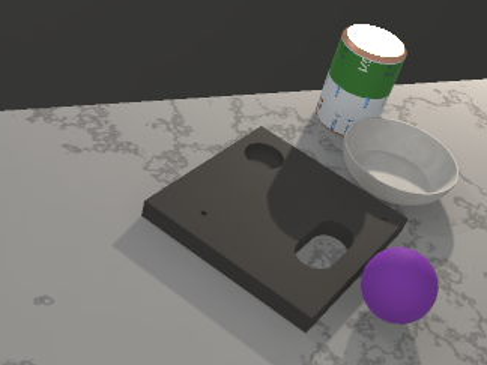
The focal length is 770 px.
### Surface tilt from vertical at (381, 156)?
88°.

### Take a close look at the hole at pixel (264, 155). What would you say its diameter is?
0.042 m.

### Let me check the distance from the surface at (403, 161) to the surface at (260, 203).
0.220 m.

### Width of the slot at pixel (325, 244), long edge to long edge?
0.038 m.

